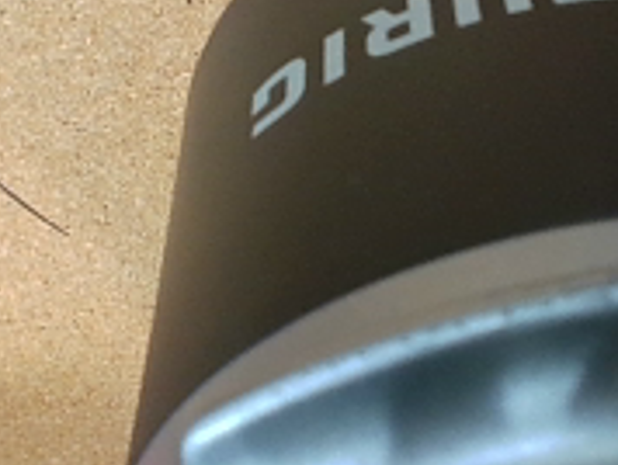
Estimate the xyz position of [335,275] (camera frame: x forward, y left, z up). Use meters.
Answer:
(0.097, -0.002, -0.004)

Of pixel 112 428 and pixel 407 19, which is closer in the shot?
pixel 407 19

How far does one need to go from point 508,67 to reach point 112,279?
39.8 cm

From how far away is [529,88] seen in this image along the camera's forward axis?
0.103 metres

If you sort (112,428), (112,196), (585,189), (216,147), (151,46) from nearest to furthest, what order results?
(585,189)
(216,147)
(151,46)
(112,196)
(112,428)

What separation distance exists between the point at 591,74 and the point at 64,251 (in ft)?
1.304

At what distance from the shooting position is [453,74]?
0.109 m

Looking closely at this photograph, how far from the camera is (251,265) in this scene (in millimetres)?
109

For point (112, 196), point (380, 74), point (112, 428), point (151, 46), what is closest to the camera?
point (380, 74)

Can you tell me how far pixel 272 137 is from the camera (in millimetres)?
122

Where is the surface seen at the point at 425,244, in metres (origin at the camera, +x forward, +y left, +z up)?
(0.093, -0.010, -0.001)

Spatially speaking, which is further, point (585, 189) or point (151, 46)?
point (151, 46)

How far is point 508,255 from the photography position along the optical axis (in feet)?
0.288

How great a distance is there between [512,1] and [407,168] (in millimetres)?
26

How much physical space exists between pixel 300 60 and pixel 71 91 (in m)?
0.303

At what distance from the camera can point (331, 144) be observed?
11.2 centimetres

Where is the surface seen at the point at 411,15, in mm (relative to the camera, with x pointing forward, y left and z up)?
(120, -12, 25)

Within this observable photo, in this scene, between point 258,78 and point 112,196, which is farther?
point 112,196

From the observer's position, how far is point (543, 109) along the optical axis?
0.327ft

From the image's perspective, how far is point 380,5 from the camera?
12.5 cm

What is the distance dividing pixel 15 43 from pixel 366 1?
0.299 metres

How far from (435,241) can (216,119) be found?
56mm

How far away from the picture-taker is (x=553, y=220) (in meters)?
0.089
